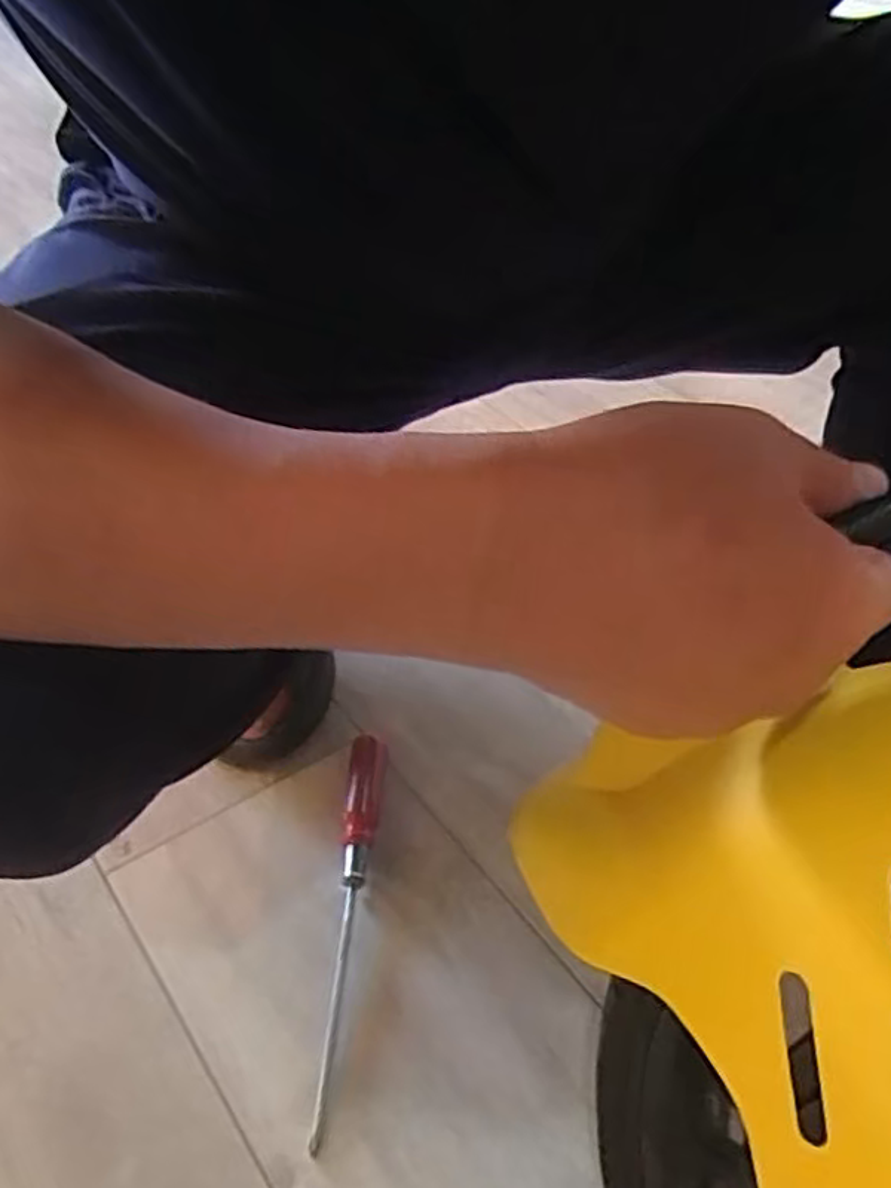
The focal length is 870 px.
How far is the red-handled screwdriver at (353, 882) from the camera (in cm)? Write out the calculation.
Opposite edges: (364, 735), (319, 1151)
Actual span across the view ≈ 26.0 cm
Apparent span = sqrt((364 - 319)^2 + (1151 - 735)^2) = 418 px
Distance = focal length * actual span / apparent span = 870 * 26.0 / 418 = 54.1 cm
